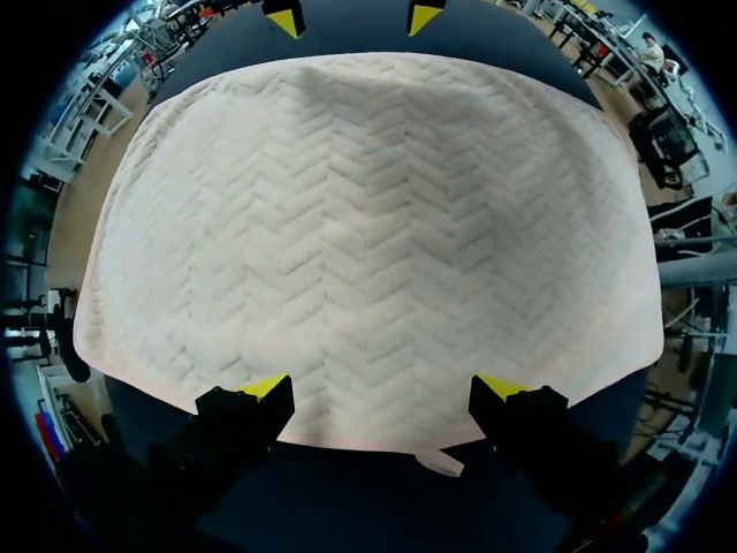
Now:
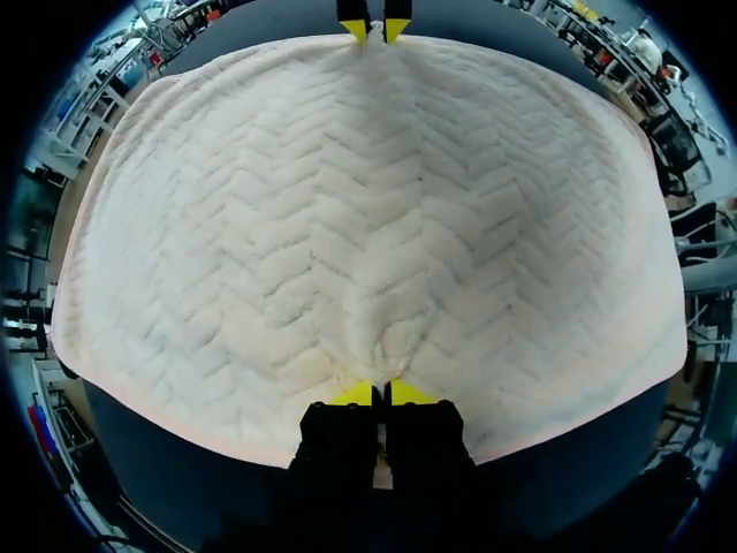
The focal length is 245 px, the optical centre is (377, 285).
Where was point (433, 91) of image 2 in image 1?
[421, 119]
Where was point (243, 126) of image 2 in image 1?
[254, 153]
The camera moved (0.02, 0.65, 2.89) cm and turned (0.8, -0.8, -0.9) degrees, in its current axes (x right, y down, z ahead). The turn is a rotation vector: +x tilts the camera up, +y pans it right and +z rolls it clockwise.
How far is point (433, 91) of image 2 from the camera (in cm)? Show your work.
Match in image 1: (421, 119)
Lens distortion: too large to triangulate
Estimated depth ≈ 11.5 cm
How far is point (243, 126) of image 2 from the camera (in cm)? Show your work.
Match in image 1: (254, 153)
Lens distortion: too large to triangulate
Estimated depth ≈ 11.0 cm
